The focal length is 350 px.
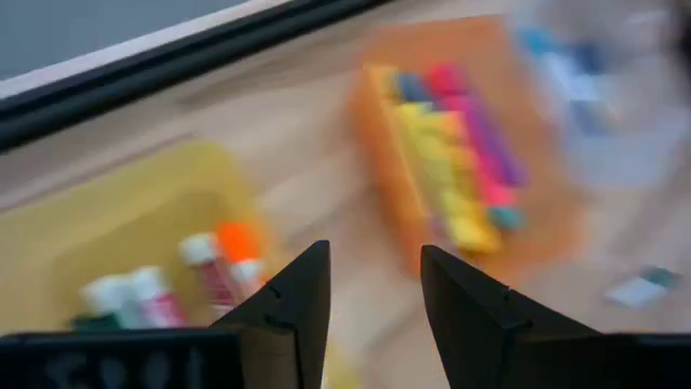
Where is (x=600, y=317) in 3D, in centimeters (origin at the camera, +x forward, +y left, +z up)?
(32.2, -23.5, -11.1)

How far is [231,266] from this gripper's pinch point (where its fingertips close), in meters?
0.130

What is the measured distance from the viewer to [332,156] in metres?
0.266

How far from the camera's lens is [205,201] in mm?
231

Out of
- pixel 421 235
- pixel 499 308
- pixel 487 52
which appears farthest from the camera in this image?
pixel 487 52

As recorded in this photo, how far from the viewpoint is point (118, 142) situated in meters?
0.220

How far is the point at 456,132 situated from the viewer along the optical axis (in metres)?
0.261

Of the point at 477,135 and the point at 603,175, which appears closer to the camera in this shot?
the point at 477,135

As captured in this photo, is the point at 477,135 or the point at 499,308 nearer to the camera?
the point at 499,308

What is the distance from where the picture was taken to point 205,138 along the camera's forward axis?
0.238 meters

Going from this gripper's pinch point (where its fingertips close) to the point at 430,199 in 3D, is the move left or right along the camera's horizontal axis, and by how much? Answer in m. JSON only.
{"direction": "right", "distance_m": 0.048}

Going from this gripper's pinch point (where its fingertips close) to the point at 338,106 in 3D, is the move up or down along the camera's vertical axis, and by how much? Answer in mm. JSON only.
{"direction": "up", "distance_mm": 91}

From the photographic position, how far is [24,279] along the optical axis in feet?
0.638

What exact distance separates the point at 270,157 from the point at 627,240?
0.361m

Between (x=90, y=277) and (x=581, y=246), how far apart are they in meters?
0.395

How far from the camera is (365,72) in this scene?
0.854ft

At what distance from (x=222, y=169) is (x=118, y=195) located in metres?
0.064

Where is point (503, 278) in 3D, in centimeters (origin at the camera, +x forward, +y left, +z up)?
(29.7, -13.2, -6.9)

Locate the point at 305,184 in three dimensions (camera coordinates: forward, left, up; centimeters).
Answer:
(25.5, 3.2, 1.0)

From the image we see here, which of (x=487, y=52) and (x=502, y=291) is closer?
(x=502, y=291)

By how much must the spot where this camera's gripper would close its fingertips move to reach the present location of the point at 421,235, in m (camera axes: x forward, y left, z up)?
(0.137, -0.041, -0.007)

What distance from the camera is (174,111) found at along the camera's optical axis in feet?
0.768

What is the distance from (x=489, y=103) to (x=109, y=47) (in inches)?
11.89

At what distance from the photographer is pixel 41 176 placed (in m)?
0.205

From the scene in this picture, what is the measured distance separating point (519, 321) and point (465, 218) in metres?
0.213

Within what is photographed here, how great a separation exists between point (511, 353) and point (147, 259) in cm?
21.8

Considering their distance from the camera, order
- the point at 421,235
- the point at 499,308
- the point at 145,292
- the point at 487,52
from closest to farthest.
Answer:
the point at 499,308
the point at 145,292
the point at 421,235
the point at 487,52
